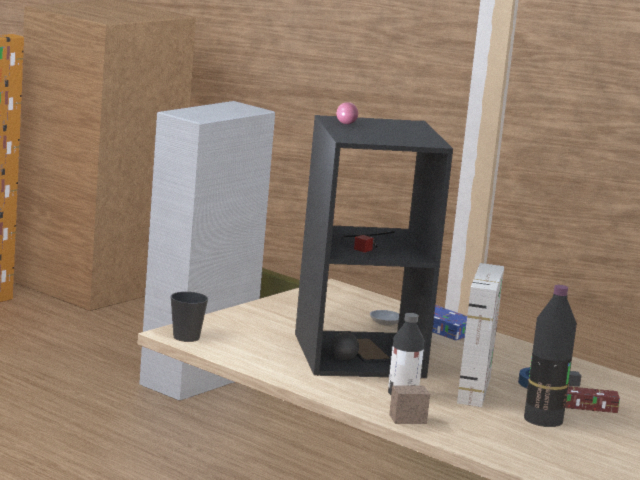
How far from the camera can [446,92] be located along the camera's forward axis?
6.896m

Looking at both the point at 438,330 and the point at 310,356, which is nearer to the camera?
the point at 310,356

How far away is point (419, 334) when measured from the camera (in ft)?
12.597

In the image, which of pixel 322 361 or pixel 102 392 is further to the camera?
pixel 102 392

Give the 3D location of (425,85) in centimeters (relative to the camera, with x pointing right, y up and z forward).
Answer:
(42.5, 62.3, 690.1)

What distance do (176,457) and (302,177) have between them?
2156 millimetres

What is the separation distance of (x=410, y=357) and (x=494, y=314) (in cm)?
21.1

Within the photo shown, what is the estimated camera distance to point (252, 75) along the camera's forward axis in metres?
6.994

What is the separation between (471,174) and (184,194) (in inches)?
35.81

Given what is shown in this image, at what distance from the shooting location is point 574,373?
4.044 meters

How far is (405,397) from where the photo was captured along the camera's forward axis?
3694 mm

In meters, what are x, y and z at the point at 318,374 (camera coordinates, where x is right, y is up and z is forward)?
(-0.003, -0.310, 3.952)

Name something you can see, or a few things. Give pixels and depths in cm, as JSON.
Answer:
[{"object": "bottle", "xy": [407, 354], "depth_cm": 383.0}]

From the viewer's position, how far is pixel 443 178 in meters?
3.878

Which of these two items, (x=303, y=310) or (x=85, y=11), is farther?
(x=85, y=11)

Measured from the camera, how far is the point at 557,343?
3.718 metres

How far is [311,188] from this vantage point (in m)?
4.075

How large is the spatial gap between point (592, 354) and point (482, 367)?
8.816 feet
